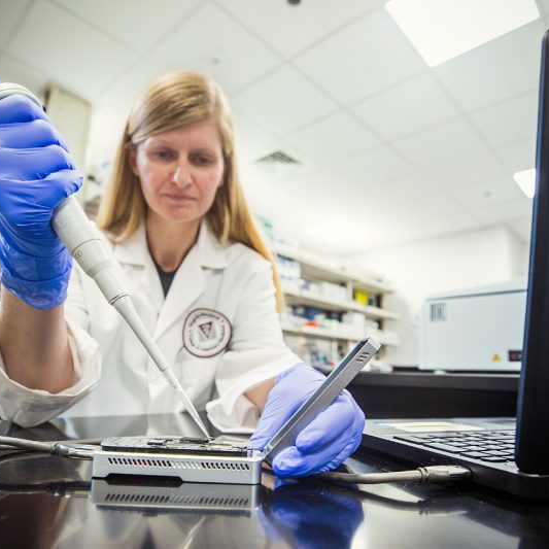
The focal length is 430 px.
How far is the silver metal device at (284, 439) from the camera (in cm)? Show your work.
Endpoints: (92, 465), (375, 354)
Real size ≈ 24.2 cm
Size in pixels = √((375 - 92)² + (465 - 354)²) = 304 px
Depth = focal length · real size / size in pixels = 430 · 24.2 / 304 = 34.2 cm
